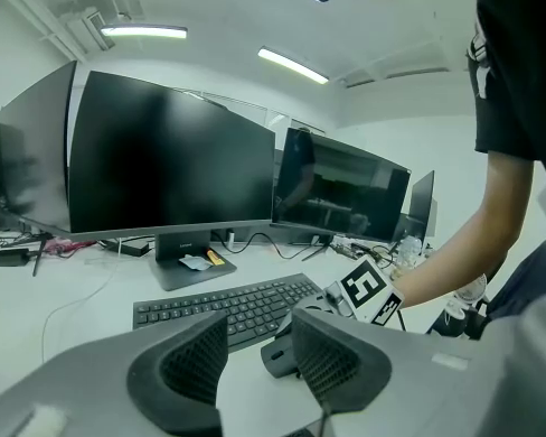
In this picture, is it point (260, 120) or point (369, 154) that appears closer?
point (369, 154)

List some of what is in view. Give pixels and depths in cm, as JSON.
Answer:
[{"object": "mouse", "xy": [280, 356], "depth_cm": 20.8}]

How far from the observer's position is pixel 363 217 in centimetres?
69.7

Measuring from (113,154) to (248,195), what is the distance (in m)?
0.355

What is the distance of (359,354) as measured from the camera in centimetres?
4.9

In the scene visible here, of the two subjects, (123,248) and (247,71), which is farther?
(247,71)

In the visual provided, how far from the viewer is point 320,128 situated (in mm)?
3360

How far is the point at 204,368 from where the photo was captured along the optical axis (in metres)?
0.072

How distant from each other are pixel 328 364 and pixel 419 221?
0.920 meters

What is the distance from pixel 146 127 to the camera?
26.3cm

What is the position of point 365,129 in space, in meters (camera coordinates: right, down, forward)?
(1.801, -1.738, 2.901)

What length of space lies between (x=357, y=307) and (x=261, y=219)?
40.5 centimetres

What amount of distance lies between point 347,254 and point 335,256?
69 mm

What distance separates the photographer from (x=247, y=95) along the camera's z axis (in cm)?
263.6

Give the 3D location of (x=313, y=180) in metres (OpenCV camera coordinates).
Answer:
(0.152, -0.140, 0.618)

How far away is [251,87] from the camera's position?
8.574 feet

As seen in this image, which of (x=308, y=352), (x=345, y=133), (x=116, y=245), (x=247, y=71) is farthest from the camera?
(x=345, y=133)

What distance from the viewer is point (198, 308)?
0.266 m
